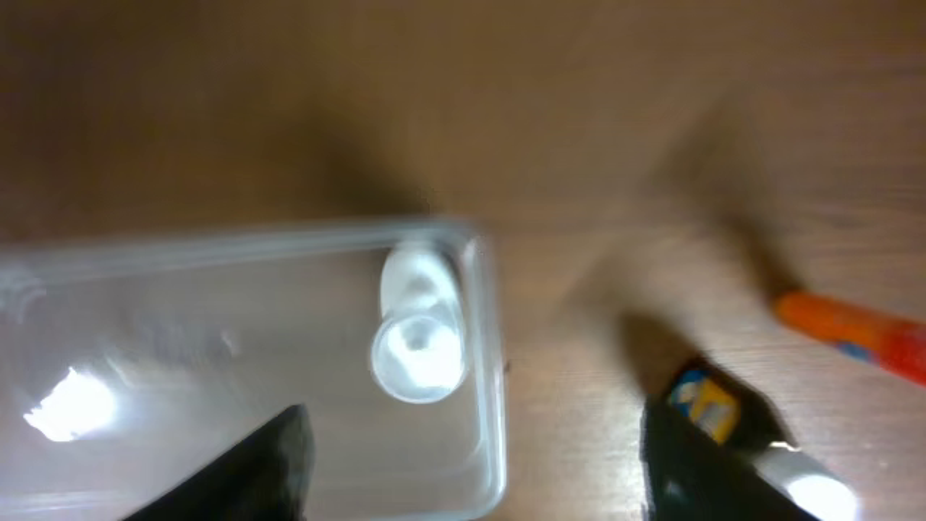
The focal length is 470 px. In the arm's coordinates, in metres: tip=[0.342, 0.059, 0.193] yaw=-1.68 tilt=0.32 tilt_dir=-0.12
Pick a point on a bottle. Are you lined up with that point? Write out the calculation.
Bottle: at (420, 326)
Going straight down, the gripper lands at: (458, 336)
Gap right in the picture ≈ -0.013 m
Gap up in the picture ≈ 0.006 m
Picture right, in the arm's axes = (cos(yaw), sin(yaw)) = (cos(-1.68), sin(-1.68)) = (-0.109, -0.994)
Picture up, in the arm's axes = (-sin(yaw), cos(yaw)) = (0.994, -0.109)
Move = gap right × picture right + gap up × picture up = -0.013 × (-0.109, -0.994) + 0.006 × (0.994, -0.109) = (0.007, 0.012) m
Goal = tip + move = (0.342, 0.059) + (0.007, 0.012) = (0.349, 0.071) m
Length of the move = √(0.007² + 0.012²) = 0.014 m
Lined up (within 0.02 m)? 0.014 < 0.02, so yes
